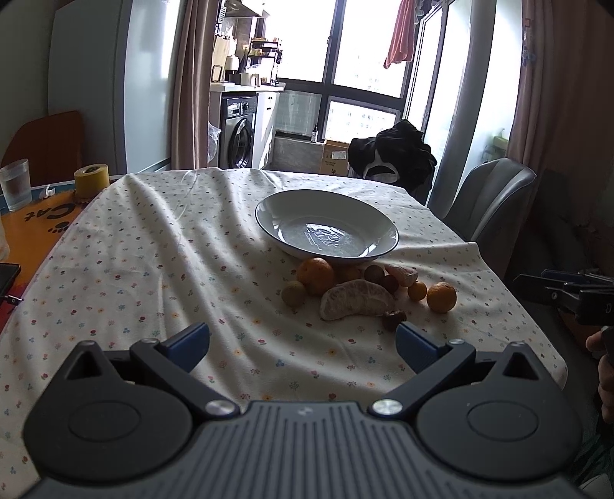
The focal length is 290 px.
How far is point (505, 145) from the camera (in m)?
1.093
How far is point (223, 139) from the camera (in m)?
1.635
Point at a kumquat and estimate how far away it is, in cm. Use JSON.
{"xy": [417, 291], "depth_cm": 32.3}
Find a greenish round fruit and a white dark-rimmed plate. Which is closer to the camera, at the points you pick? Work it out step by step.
Greenish round fruit: pixel (294, 293), depth ≈ 28.8 cm
White dark-rimmed plate: pixel (269, 209), depth ≈ 41.4 cm
Compare the depths: 28.8 < 41.4
Closer to the camera: greenish round fruit
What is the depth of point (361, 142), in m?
1.321
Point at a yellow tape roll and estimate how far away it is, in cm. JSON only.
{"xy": [91, 179], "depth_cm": 43.2}
